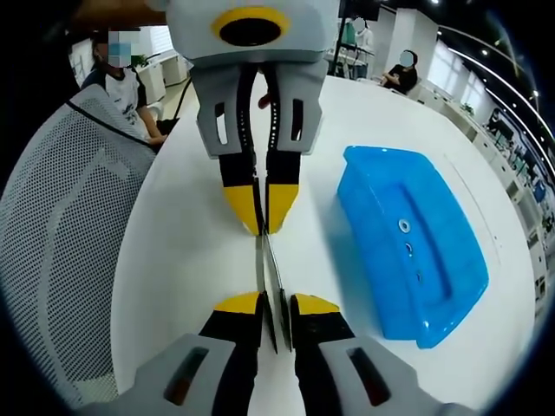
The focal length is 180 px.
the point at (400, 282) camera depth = 0.094 m
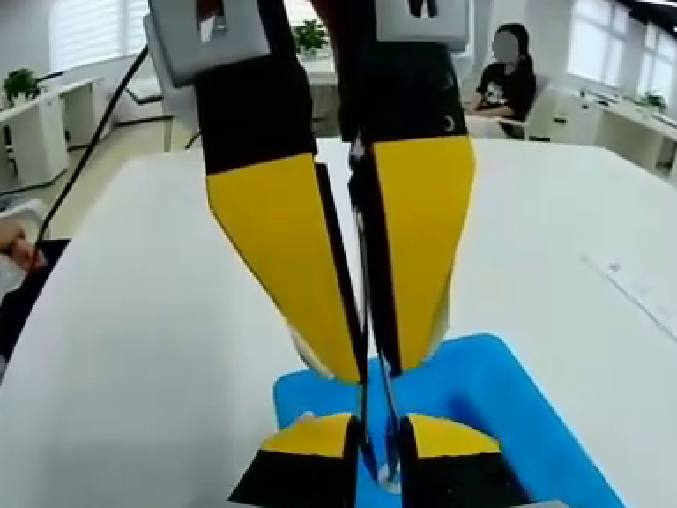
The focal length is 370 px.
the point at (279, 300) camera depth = 0.069 m
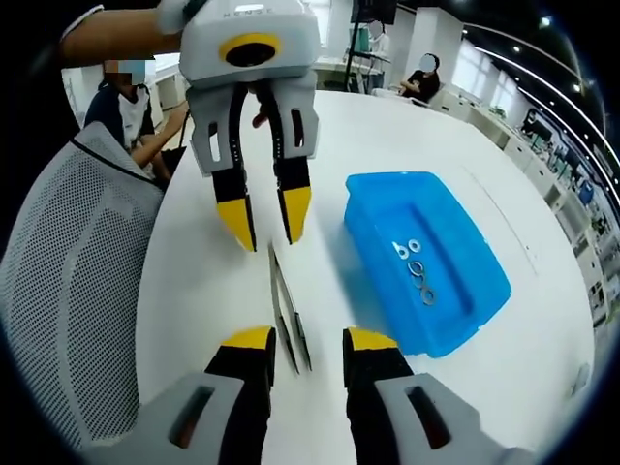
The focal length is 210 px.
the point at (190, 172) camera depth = 0.255 m
